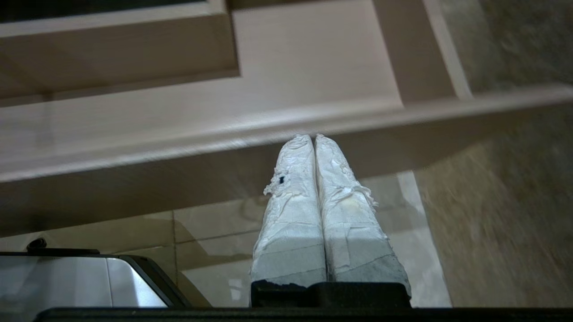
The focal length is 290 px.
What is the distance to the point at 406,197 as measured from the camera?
2.435ft
